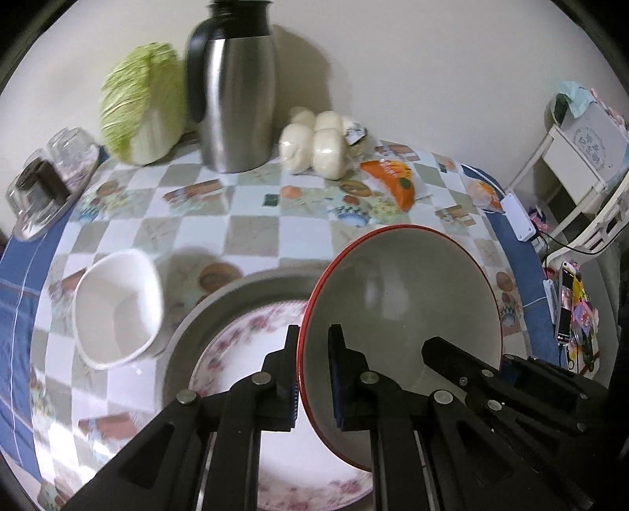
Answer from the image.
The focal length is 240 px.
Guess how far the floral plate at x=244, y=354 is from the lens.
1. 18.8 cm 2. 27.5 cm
1. 18.8 cm
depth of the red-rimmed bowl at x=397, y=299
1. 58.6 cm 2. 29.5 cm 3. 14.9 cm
3. 14.9 cm
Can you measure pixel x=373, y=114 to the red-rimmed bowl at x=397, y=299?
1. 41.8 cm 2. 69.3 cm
1. 41.8 cm
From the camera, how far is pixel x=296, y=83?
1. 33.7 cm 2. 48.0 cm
1. 33.7 cm
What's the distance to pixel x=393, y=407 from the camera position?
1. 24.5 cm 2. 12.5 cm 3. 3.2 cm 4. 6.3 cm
4. 6.3 cm
